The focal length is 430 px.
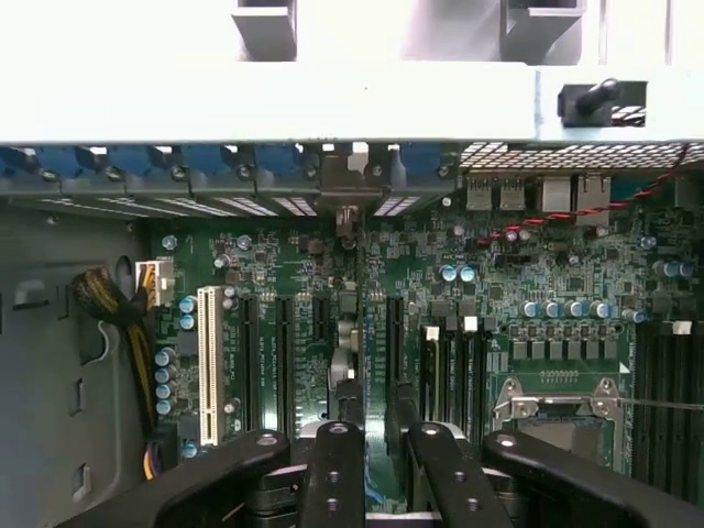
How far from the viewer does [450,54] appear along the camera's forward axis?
0.831 feet

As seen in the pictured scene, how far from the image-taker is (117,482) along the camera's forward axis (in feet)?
0.72

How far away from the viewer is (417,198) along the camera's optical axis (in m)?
0.15

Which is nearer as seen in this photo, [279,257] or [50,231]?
[50,231]

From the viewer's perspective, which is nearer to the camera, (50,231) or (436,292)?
(50,231)

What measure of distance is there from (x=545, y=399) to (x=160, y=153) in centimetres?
23.1

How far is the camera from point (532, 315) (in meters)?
0.24

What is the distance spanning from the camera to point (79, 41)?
0.25 meters

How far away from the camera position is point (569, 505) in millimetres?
86

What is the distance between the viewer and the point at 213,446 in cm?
23.7

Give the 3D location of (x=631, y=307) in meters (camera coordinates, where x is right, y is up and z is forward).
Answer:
(0.162, -0.022, 0.247)

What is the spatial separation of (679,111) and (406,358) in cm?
17.8

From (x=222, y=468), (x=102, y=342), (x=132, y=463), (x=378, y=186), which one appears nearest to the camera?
(x=222, y=468)

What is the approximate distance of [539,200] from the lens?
221mm

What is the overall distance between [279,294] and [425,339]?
0.09 m

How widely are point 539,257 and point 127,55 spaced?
0.27m

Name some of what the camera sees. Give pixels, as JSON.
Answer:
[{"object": "gpu", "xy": [349, 364]}]

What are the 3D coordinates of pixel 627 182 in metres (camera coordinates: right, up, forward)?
(0.147, 0.046, 0.228)
